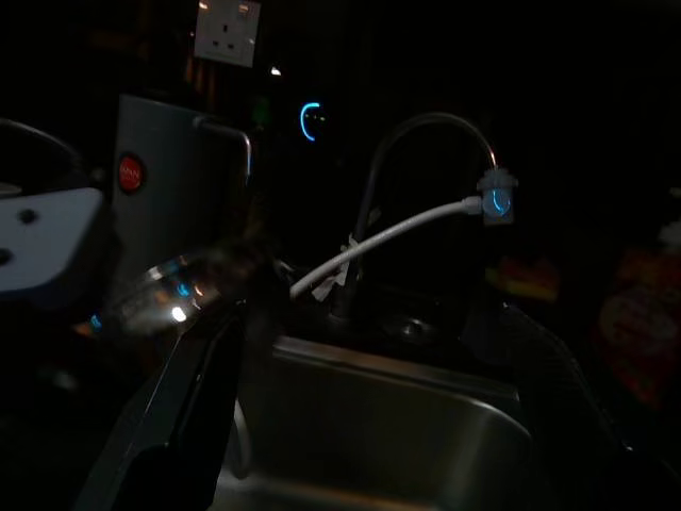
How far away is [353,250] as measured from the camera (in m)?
0.455

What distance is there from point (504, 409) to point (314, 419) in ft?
0.758

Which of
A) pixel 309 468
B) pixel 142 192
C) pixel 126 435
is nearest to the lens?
pixel 126 435

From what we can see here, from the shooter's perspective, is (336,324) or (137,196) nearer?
(137,196)

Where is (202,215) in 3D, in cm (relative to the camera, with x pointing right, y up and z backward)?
(-16.1, 4.0, -50.1)

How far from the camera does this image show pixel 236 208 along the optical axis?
530 millimetres

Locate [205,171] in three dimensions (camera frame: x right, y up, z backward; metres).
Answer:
(-0.152, 0.088, -0.483)

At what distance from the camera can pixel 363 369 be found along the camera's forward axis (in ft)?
1.730

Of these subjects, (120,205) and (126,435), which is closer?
(126,435)

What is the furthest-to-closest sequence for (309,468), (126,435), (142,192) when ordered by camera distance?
1. (309,468)
2. (142,192)
3. (126,435)

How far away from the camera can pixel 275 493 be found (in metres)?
0.525

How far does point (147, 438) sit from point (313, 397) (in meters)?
0.488

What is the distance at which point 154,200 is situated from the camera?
1.526ft

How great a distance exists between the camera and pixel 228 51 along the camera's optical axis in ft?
1.850

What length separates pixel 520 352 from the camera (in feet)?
0.305

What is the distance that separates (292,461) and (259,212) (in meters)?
0.315

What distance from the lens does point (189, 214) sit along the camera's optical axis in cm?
48.7

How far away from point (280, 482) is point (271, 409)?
95mm

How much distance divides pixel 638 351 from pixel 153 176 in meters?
0.563

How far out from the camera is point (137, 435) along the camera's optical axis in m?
0.063

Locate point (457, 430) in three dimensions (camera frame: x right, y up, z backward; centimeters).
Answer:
(14.2, -22.0, -52.4)

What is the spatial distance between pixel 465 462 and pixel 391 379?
134 mm
